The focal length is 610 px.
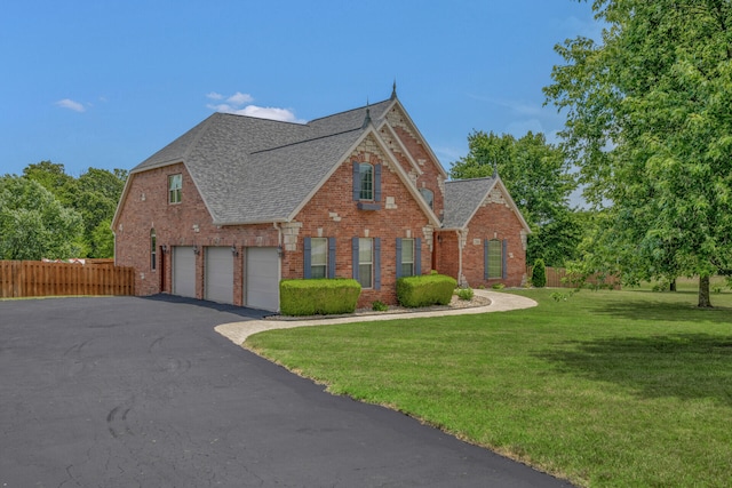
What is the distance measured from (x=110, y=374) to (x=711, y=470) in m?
10.2

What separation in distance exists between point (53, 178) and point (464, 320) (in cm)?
6808

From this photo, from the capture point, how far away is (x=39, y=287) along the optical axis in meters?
30.4

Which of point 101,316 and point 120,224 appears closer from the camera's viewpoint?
point 101,316

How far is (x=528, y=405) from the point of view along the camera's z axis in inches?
366

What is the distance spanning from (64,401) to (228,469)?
4442mm

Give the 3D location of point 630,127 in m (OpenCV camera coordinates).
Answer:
(6.14, -2.70, 14.03)

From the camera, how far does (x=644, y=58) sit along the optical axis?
12.9 meters

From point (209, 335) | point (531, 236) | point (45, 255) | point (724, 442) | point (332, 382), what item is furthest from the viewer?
point (531, 236)

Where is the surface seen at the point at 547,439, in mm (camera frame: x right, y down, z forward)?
(2292, 2473, 7652)

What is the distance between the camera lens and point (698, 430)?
27.0 feet

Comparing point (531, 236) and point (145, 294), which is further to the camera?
point (531, 236)

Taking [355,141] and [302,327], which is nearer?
[302,327]

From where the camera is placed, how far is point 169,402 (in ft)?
31.7

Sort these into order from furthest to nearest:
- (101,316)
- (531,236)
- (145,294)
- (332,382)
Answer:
(531,236) → (145,294) → (101,316) → (332,382)

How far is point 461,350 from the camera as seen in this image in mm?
14367

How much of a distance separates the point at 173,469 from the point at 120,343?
31.9 feet

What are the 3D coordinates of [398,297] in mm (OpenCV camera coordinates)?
(1321, 2179, 24531)

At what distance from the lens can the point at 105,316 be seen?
69.5 ft

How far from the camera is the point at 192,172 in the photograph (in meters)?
26.6

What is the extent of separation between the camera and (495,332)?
17844mm

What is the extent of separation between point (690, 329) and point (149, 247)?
24.7 m

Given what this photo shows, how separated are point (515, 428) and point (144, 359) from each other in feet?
28.5
